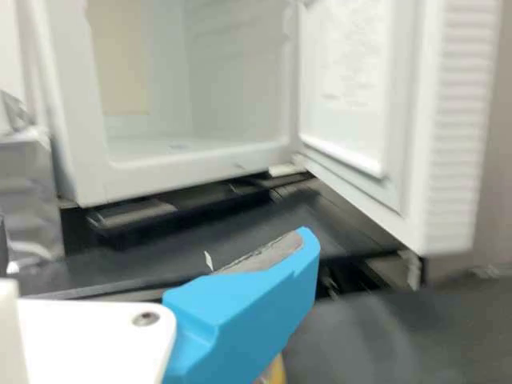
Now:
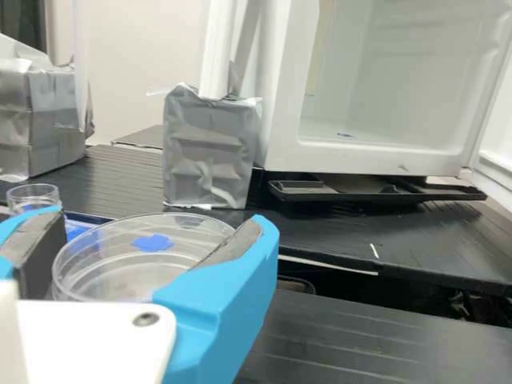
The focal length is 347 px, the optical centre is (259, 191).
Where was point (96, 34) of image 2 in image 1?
out of view
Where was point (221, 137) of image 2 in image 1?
[4, 182]
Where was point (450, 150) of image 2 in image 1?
[279, 140]
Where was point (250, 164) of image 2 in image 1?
[53, 205]
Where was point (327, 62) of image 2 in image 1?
[152, 75]
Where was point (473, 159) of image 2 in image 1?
[299, 144]
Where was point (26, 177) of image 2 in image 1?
out of view
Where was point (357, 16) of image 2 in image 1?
[169, 26]
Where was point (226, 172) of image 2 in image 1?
[26, 220]
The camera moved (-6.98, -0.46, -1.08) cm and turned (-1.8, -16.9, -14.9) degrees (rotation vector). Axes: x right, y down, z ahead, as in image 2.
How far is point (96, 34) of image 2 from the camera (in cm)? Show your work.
Match in image 1: out of view, so can't triangulate
Estimated depth ~ 118.0 cm
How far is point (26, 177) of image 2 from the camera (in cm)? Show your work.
Match in image 1: out of view, so can't triangulate
Estimated depth ~ 39.3 cm
